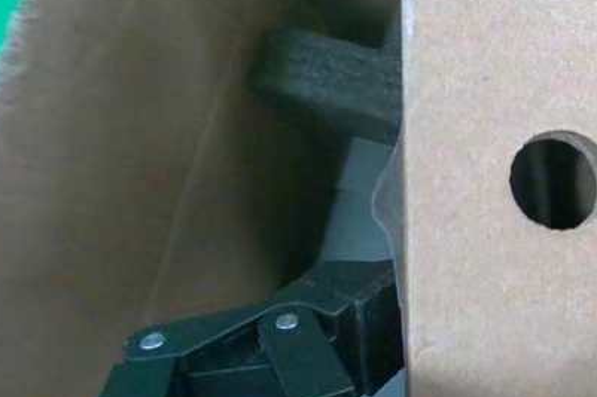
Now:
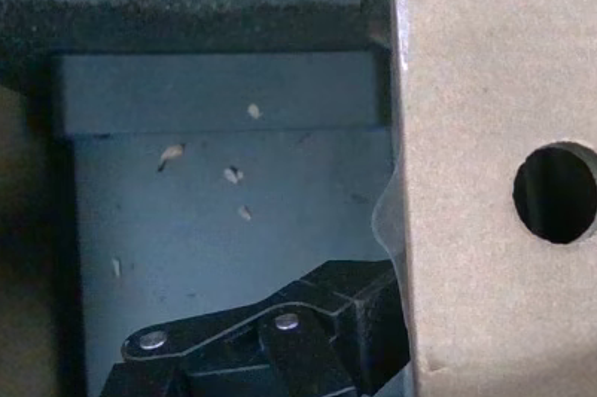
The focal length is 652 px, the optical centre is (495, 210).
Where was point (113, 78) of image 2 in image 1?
[373, 144]
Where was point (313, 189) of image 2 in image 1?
hidden
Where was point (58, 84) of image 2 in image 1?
[338, 138]
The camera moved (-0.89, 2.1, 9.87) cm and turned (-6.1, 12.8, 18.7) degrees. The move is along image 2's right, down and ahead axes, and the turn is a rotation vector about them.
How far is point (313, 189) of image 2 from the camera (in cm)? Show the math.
Match in image 1: hidden, so can't triangulate
Estimated depth ≈ 38.7 cm
